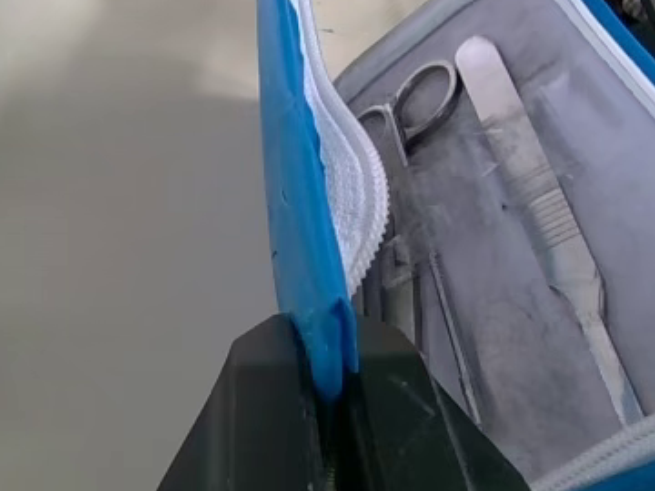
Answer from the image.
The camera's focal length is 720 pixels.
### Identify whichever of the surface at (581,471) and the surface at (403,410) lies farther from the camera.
the surface at (581,471)

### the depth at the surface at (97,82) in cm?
24.2cm

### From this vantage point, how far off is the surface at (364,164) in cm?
11.1cm

